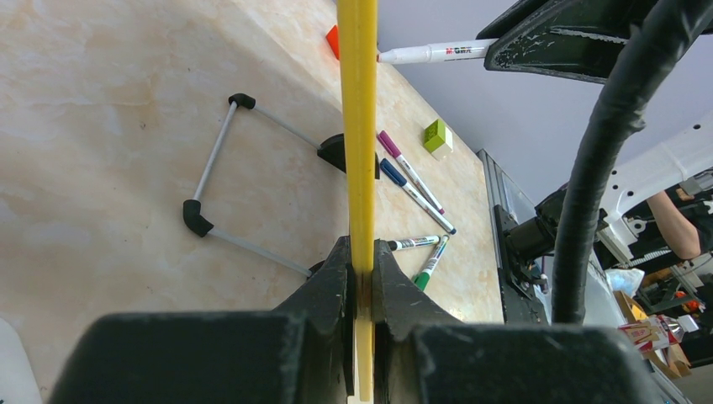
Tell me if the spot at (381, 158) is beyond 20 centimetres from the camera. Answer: yep
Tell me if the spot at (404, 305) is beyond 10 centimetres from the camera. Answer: nope
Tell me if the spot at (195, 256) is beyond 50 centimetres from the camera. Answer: nope
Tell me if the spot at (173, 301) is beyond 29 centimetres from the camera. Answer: nope
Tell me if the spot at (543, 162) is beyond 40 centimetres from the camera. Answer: yep
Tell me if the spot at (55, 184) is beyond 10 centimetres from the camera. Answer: yep
